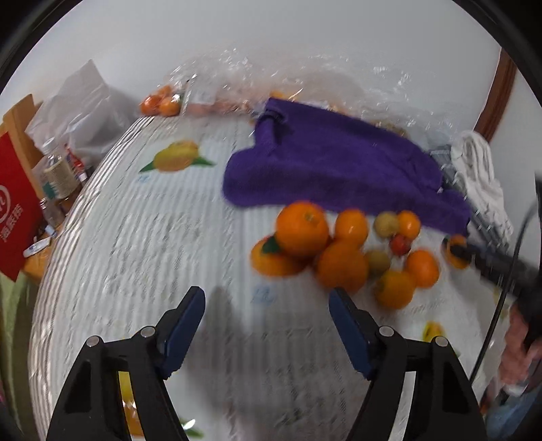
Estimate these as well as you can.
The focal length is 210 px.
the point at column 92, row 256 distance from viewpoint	13 centimeters
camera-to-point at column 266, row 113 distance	23 centimeters
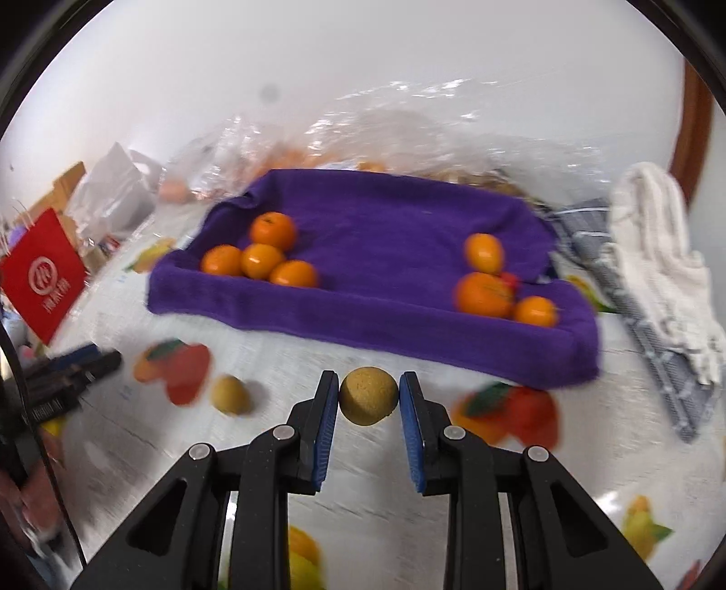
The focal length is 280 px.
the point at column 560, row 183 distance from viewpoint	29 centimeters
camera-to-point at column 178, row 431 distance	14 centimeters
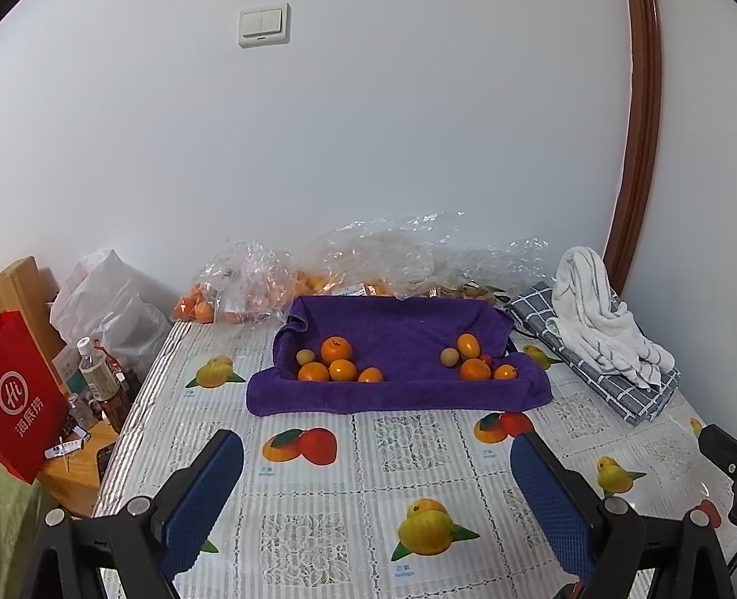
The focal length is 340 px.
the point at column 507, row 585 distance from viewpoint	20 centimeters
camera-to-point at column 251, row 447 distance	34 centimeters
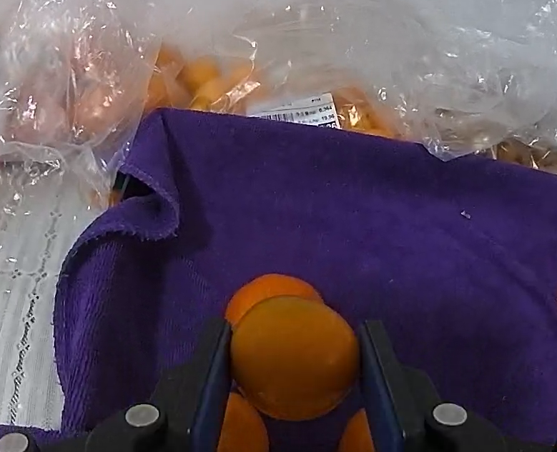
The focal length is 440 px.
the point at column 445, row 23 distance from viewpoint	30 centimeters
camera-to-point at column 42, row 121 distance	21 centimeters
